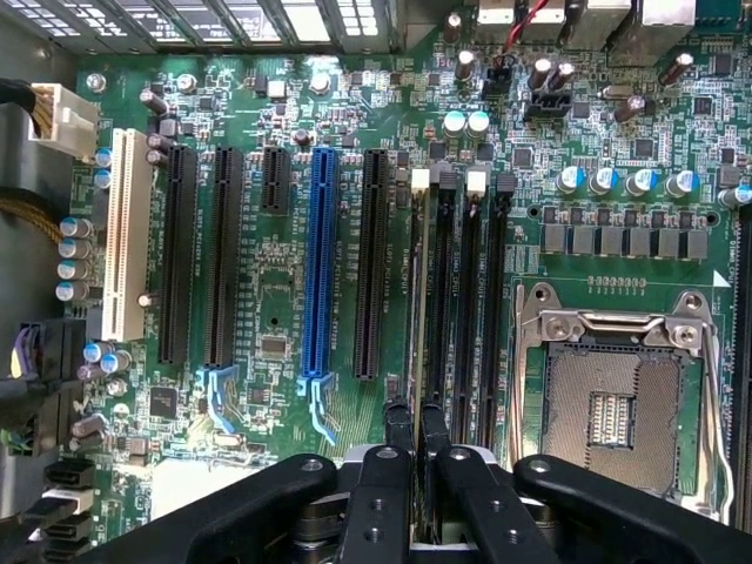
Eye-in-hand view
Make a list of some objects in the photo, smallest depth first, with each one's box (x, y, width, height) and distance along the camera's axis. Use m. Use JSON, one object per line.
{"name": "silver cylindrical capacitor", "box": [658, 53, 36, 33], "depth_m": 0.165}
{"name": "silver cylindrical capacitor", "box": [613, 95, 33, 28], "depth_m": 0.168}
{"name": "silver cylindrical capacitor", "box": [665, 170, 34, 29], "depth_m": 0.169}
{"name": "silver cylindrical capacitor", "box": [625, 169, 34, 28], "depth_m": 0.170}
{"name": "silver cylindrical capacitor", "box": [548, 62, 27, 28], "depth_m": 0.170}
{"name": "silver cylindrical capacitor", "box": [528, 58, 24, 32], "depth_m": 0.170}
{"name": "silver cylindrical capacitor", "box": [589, 167, 30, 29], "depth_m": 0.171}
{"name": "silver cylindrical capacitor", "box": [556, 166, 29, 28], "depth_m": 0.173}
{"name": "silver cylindrical capacitor", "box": [455, 51, 21, 30], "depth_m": 0.173}
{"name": "silver cylindrical capacitor", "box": [443, 110, 23, 29], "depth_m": 0.177}
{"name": "black RAM slot", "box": [451, 202, 30, 242], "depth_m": 0.181}
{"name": "black RAM slot", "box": [354, 149, 35, 232], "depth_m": 0.183}
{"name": "white expansion slot", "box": [101, 128, 52, 214], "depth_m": 0.184}
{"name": "black RAM slot", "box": [261, 147, 29, 68], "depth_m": 0.184}
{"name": "black expansion slot", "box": [204, 148, 39, 220], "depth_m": 0.186}
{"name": "silver cylindrical capacitor", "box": [139, 88, 29, 27], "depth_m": 0.186}
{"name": "black expansion slot", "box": [157, 146, 40, 218], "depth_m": 0.187}
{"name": "silver cylindrical capacitor", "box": [55, 281, 34, 21], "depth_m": 0.192}
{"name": "silver cylindrical capacitor", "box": [56, 260, 33, 21], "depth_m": 0.192}
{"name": "silver cylindrical capacitor", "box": [58, 237, 34, 21], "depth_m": 0.192}

